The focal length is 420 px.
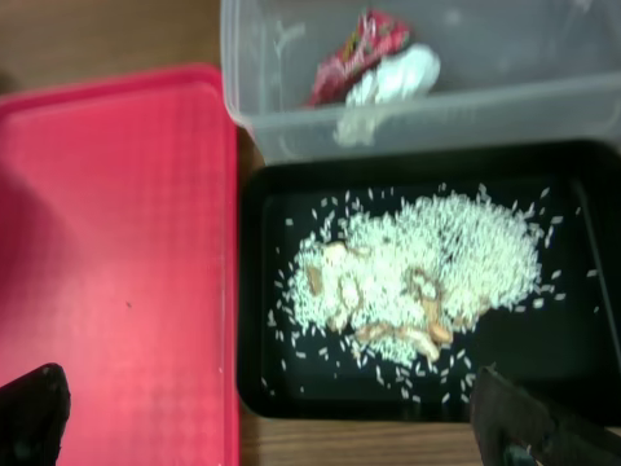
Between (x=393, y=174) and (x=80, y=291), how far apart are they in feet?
0.952

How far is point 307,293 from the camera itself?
0.336 m

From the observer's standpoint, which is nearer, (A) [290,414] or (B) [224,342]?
(A) [290,414]

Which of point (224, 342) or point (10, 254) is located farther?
point (10, 254)

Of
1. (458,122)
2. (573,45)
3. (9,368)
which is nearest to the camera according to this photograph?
(458,122)

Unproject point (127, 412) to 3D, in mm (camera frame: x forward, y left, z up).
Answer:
(322, 147, -144)

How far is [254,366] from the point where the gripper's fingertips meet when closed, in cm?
23.5

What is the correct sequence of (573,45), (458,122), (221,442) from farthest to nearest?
(573,45), (221,442), (458,122)

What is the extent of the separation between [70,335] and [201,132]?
218 mm

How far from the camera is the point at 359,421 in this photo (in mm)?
306

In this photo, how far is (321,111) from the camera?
0.885ft

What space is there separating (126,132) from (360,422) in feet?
1.101

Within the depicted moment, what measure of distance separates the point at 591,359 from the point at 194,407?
11.28 inches

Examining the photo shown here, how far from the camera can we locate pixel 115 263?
36.1 cm

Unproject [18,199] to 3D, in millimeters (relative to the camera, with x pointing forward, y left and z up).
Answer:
(392, 293, 33)

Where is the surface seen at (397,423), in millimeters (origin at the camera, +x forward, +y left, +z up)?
(303, -61, -135)

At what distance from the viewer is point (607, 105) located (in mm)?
275

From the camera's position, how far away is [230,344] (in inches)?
12.83

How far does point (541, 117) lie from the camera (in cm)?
28.3

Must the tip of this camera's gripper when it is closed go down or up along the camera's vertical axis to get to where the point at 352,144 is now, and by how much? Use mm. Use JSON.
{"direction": "up", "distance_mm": 99}

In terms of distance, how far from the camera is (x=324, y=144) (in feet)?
1.015

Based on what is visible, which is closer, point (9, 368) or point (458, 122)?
point (458, 122)

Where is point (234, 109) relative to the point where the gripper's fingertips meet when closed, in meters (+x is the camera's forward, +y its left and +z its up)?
(0.182, 0.041, 0.117)

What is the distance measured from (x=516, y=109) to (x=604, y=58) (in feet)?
0.521

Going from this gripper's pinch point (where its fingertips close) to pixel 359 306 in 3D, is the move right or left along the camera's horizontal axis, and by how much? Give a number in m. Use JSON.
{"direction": "right", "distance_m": 0.046}

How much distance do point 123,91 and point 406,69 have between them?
27.6 centimetres

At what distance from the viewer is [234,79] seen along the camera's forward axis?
0.949 ft
